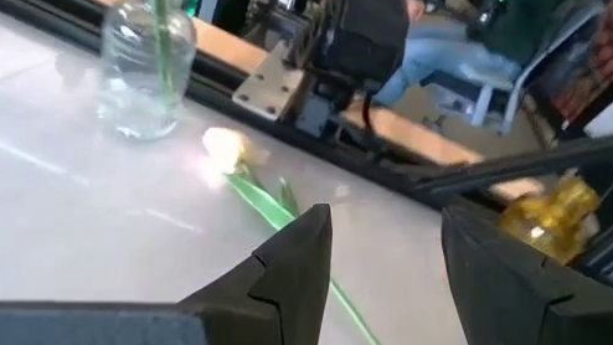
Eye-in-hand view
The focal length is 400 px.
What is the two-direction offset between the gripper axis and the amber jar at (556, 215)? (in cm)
Right 15.4cm, then down 10.2cm

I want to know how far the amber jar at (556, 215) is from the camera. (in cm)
32.7cm

